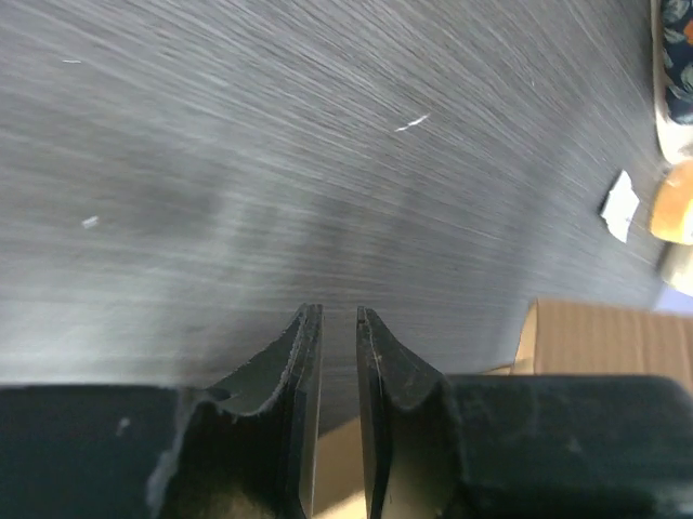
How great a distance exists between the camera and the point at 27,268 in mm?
141

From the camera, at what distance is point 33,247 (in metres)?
0.14

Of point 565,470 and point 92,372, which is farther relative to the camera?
point 92,372

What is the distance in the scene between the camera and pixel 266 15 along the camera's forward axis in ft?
0.53

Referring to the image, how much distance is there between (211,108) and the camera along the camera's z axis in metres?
0.16

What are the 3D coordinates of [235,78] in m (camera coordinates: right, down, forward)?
(-0.043, -0.070, 0.162)

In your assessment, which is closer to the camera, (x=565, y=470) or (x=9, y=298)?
(x=565, y=470)

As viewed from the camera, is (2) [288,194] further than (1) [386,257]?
No

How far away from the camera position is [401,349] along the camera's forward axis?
0.10m

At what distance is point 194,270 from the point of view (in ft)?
0.58

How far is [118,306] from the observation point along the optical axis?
164 millimetres

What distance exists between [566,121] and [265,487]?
0.35 metres

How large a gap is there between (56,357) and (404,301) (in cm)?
18.6

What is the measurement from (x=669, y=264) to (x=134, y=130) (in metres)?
0.70

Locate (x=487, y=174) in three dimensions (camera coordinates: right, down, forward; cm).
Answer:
(9.4, -5.8, 28.3)

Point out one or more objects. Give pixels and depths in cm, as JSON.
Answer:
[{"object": "box", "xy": [606, 341], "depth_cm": 14.9}]

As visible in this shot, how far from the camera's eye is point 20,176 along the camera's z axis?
0.13 meters

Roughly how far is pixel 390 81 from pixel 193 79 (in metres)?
0.10
